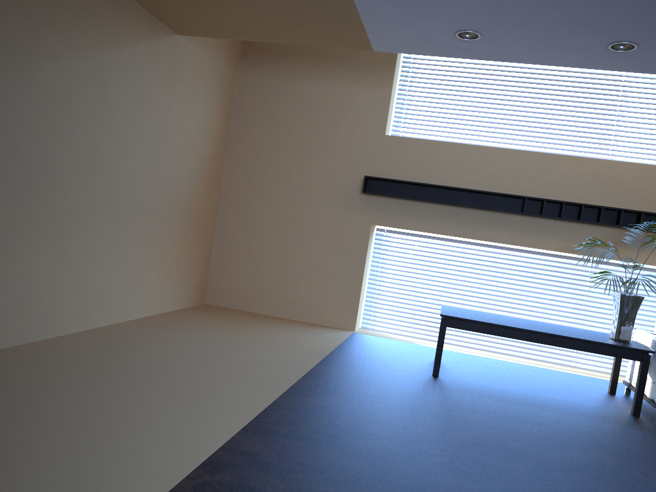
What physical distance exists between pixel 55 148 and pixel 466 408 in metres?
3.84

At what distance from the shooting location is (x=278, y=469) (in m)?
2.88

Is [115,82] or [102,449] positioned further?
[115,82]

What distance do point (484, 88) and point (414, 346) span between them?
3409mm

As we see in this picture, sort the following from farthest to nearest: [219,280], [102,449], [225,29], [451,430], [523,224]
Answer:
[219,280] > [523,224] > [225,29] > [451,430] > [102,449]

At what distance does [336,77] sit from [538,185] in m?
2.86

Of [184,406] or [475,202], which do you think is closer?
[184,406]

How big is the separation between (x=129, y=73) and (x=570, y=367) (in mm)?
6011

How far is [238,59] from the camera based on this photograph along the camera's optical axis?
754 centimetres

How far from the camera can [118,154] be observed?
17.3 ft

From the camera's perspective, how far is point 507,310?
726 cm

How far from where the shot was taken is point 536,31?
4479 mm

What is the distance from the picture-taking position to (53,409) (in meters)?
3.23

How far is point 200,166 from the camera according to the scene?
696 centimetres

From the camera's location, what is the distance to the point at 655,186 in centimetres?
655

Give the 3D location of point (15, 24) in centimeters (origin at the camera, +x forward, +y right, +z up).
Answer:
(388, -214, 162)

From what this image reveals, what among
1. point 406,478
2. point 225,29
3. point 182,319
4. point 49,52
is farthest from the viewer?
point 182,319

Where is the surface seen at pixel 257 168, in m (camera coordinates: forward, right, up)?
(7.56, -0.94, 1.23)

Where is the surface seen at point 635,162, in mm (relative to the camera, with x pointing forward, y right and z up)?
(6902, 3741, 1198)

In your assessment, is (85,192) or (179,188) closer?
(85,192)

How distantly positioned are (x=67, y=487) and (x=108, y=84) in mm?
3683

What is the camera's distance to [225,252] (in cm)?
768

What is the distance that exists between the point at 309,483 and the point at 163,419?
1.04 m
